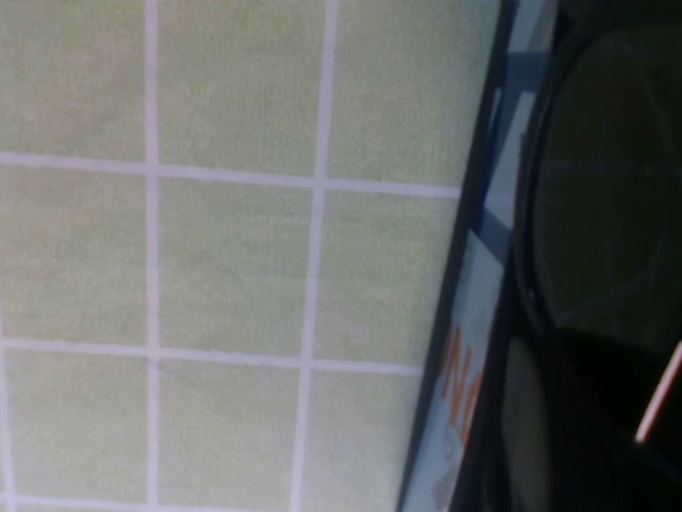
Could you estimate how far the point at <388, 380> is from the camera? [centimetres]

17.1

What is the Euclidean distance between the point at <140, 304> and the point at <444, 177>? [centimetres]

8.2

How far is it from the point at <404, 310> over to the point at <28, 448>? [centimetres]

10.7

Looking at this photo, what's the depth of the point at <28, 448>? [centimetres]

17.5

